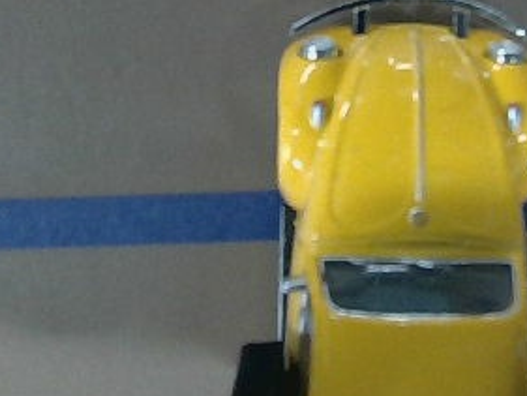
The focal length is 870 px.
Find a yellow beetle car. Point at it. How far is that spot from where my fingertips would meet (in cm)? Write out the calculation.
Where the fingertips would meet: at (413, 386), depth ≈ 16.0 cm
Yellow beetle car: at (413, 100), depth ≈ 14.5 cm
Ahead = object depth - fingertip depth = 14.5 - 16.0 = -1.5 cm
Right of the fingertips ≈ -0.1 cm
Down from the fingertips ≈ -5.3 cm
Distance = √(ahead² + right² + down²) = √((-1.5)² + (-0.1)² + (-5.3)²) = 5.5 cm
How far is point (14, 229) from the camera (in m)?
0.172
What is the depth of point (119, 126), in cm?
17.1
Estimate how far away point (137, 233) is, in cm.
17.4
